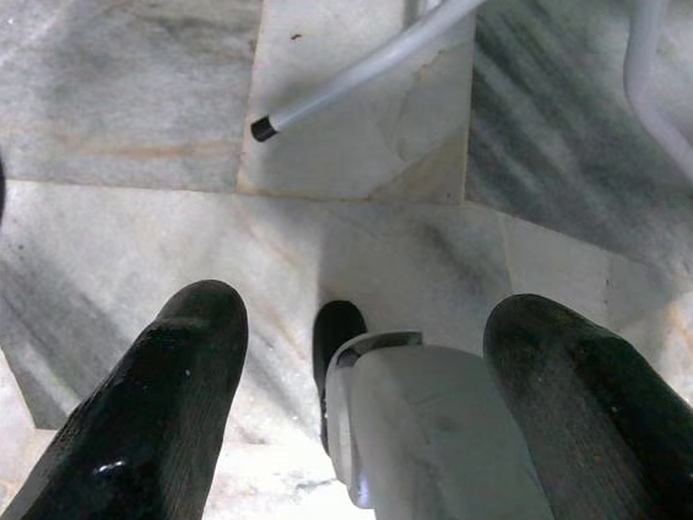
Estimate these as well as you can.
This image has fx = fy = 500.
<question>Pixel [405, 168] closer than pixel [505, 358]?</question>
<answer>No.</answer>
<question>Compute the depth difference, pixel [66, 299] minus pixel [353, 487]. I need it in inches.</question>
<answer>12.7 inches.</answer>
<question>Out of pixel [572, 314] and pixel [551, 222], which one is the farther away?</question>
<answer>Pixel [551, 222].</answer>
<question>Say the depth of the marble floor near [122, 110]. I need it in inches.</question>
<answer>25.8 inches.</answer>
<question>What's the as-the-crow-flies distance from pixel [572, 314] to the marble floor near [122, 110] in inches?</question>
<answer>27.2 inches.</answer>
